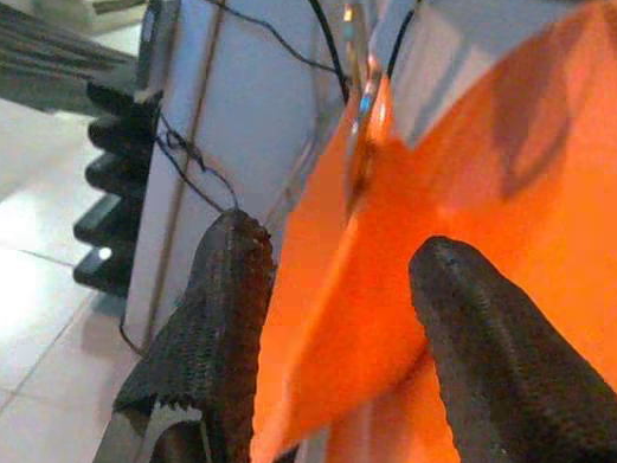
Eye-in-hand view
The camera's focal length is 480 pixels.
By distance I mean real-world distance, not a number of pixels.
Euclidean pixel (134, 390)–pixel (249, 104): 51.9 cm
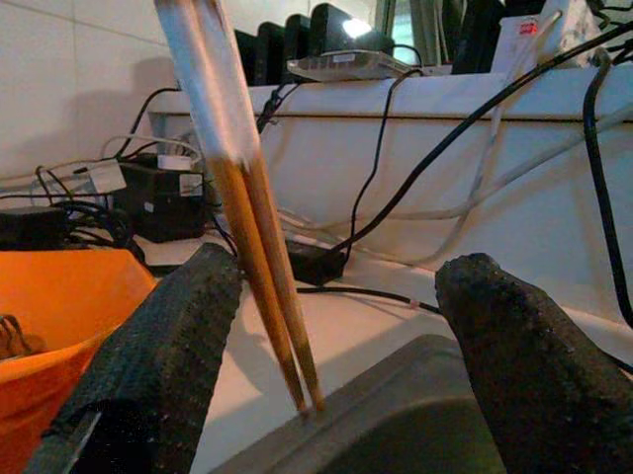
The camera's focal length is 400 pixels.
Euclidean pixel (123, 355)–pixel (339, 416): 21.8 cm
